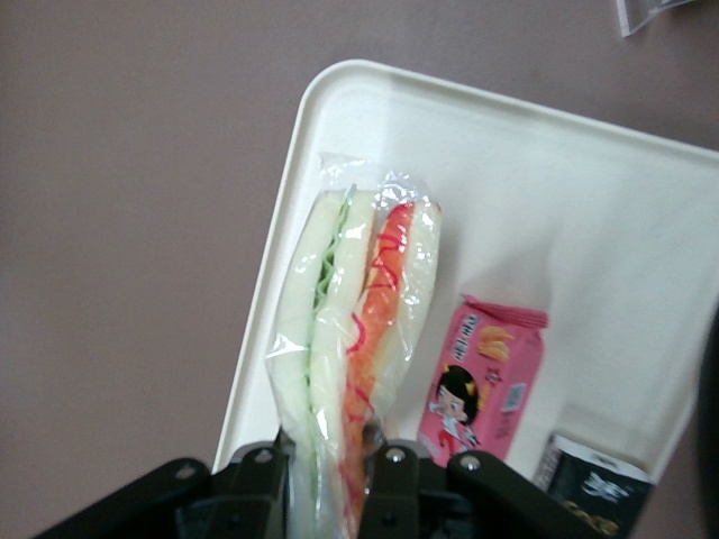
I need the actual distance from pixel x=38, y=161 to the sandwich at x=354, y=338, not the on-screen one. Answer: Somewhere around 303 mm.
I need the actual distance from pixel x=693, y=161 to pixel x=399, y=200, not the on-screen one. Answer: Somewhere around 177 mm.
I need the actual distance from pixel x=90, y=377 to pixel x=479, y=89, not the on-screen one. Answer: Somewhere around 344 mm.
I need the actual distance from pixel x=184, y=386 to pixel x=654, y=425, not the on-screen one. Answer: Somewhere around 312 mm.
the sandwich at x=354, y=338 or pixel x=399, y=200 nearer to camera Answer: The sandwich at x=354, y=338 is nearer the lens.
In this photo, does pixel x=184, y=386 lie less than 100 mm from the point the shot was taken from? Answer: no
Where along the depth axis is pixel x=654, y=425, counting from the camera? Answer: Pixel x=654, y=425 sits about 260 mm away.
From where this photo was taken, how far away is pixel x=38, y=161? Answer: It's about 307 mm away.
